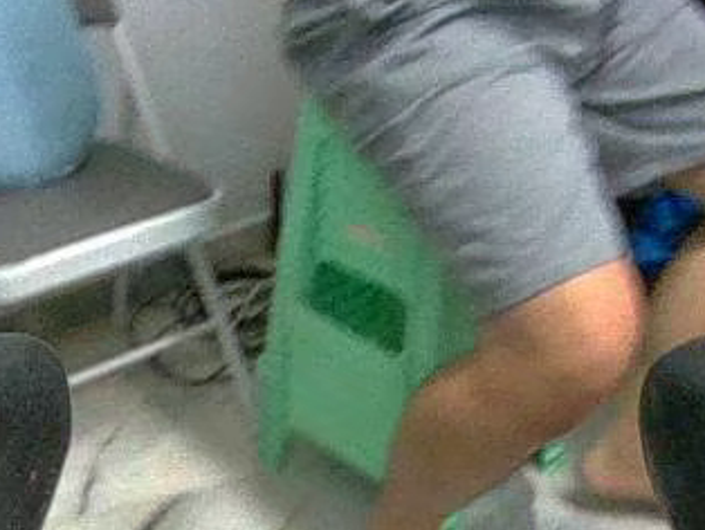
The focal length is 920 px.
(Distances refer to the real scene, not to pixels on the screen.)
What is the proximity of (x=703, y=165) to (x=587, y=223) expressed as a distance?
0.282m

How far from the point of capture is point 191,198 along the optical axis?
44.36 inches

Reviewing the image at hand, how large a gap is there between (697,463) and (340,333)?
3.308ft

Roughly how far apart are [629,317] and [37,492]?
2.437ft

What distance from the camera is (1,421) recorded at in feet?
0.255

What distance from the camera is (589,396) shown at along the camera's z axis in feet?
2.604

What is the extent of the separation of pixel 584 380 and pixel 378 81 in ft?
1.078

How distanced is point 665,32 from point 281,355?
580 mm

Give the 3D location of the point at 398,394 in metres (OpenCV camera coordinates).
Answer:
(0.052, 0.151, 1.057)

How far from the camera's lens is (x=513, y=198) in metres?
0.789

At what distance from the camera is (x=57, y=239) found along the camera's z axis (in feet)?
3.367

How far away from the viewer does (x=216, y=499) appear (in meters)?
1.188

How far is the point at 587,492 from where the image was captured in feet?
4.111

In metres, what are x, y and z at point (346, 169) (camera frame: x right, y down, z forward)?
(-0.008, -0.104, 1.027)

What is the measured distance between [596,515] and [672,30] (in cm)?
62.2

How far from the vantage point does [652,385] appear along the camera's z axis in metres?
0.103

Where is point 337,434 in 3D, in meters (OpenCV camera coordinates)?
(-0.020, 0.216, 1.148)

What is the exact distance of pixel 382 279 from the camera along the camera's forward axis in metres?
1.033

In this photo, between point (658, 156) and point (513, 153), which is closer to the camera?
point (513, 153)

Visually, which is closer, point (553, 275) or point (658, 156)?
point (553, 275)
